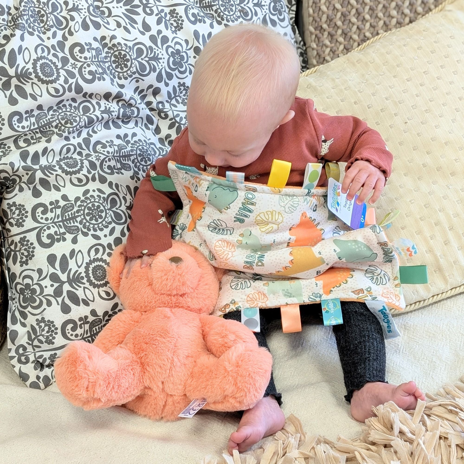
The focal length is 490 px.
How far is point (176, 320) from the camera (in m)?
0.76
